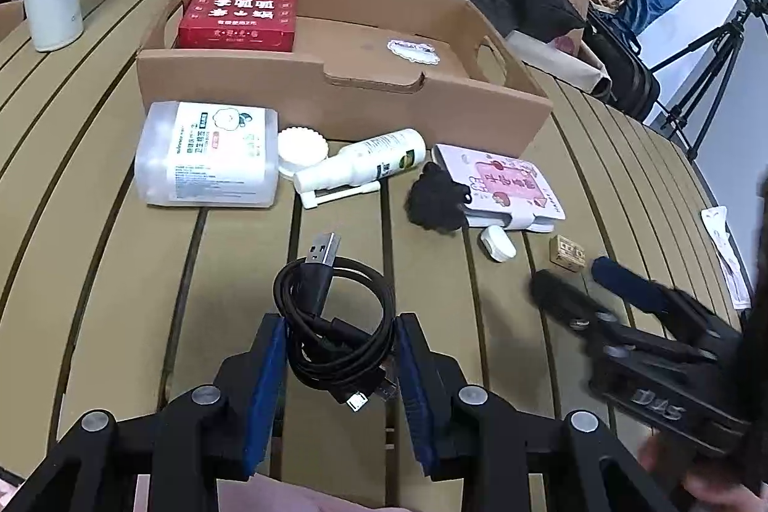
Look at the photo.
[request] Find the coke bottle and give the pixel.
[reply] no coke bottle in this image
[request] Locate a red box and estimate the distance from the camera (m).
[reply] 238,19, 0.292 metres
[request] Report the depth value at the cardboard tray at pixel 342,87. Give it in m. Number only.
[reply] 0.240
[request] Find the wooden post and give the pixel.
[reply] not in view
